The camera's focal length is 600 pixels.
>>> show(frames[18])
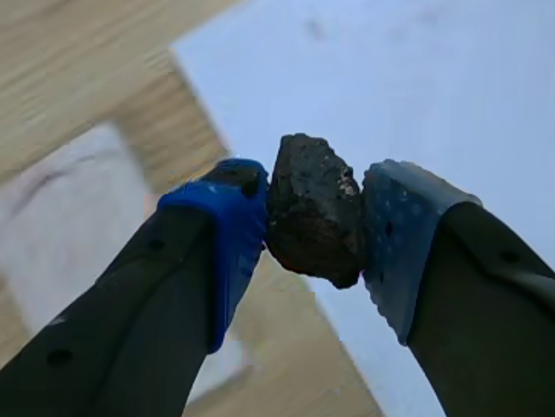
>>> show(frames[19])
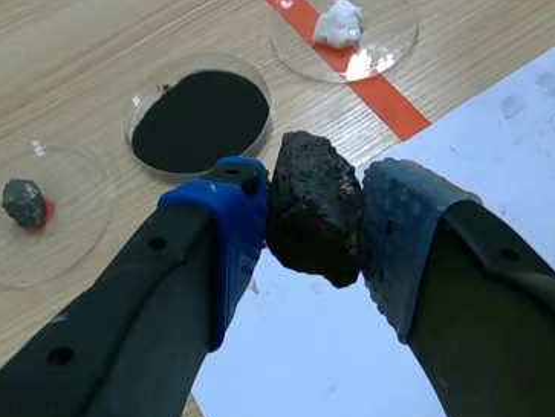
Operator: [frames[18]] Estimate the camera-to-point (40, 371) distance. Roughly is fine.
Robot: 7cm.
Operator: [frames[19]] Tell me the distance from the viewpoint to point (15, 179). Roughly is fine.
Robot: Looks like 31cm.
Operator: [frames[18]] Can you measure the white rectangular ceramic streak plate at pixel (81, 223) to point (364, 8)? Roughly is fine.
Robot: Roughly 13cm.
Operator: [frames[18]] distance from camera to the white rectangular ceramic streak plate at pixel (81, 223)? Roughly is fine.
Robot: Maybe 20cm.
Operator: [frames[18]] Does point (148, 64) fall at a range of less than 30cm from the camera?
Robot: yes
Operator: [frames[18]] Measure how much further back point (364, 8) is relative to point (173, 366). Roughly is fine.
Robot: Depth difference is 12cm.
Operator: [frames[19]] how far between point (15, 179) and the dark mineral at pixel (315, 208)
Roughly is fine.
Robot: I get 24cm.
